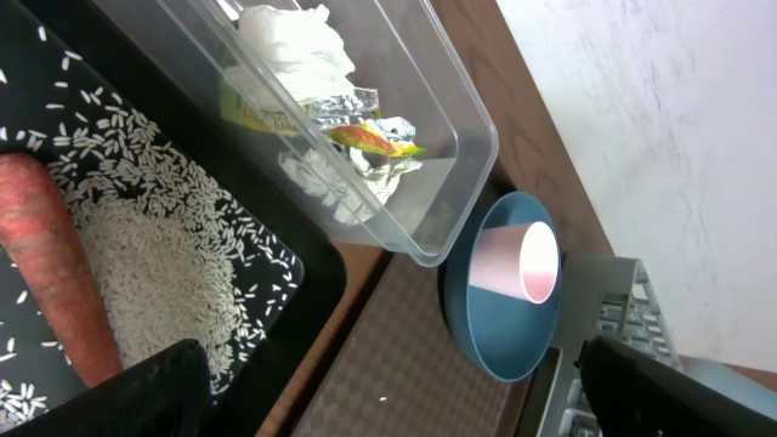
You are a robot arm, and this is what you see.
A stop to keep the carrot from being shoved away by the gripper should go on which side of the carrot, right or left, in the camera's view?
left
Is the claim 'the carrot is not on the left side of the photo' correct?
no
